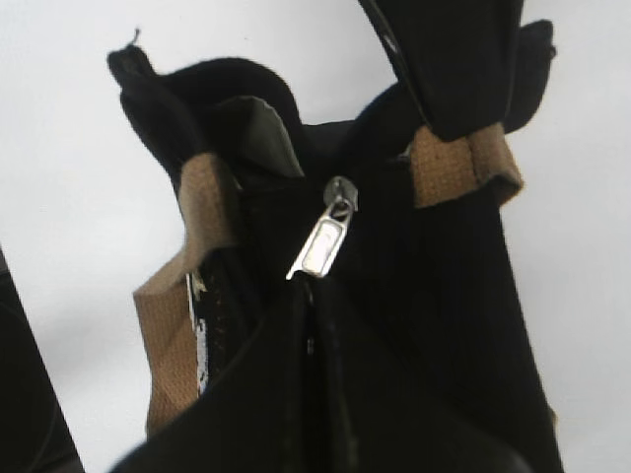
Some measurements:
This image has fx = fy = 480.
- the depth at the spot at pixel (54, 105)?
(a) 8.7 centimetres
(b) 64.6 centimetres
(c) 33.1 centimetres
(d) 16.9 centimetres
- (c) 33.1 centimetres
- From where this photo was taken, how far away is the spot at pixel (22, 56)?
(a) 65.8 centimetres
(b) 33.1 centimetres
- (b) 33.1 centimetres
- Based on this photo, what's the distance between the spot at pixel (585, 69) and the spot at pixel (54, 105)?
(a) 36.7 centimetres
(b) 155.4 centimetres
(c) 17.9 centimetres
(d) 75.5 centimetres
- (a) 36.7 centimetres
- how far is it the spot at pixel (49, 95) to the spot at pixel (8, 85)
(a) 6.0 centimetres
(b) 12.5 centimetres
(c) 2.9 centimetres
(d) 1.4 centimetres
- (c) 2.9 centimetres
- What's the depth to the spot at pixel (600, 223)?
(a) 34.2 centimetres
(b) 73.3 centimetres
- (a) 34.2 centimetres
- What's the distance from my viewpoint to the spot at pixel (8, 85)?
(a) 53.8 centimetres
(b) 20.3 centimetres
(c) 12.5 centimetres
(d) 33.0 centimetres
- (d) 33.0 centimetres
